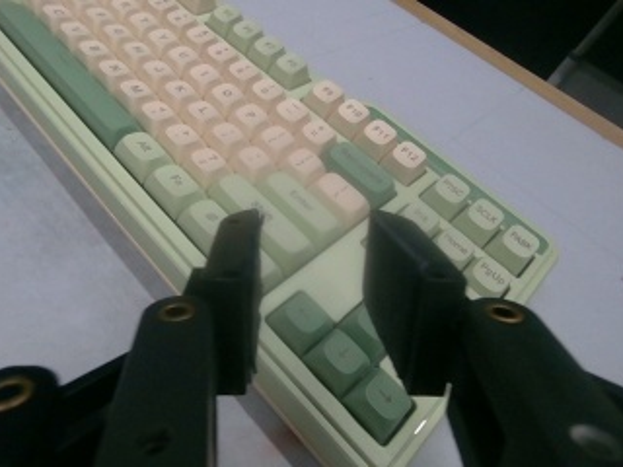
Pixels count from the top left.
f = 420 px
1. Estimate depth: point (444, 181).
Estimated at 21 cm.
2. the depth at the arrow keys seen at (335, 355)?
It's about 14 cm away.
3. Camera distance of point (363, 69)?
Approximately 34 cm.
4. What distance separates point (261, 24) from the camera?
Around 34 cm.
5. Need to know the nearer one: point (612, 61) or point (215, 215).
Point (215, 215) is nearer the lens.
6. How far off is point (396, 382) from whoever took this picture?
Roughly 15 cm.
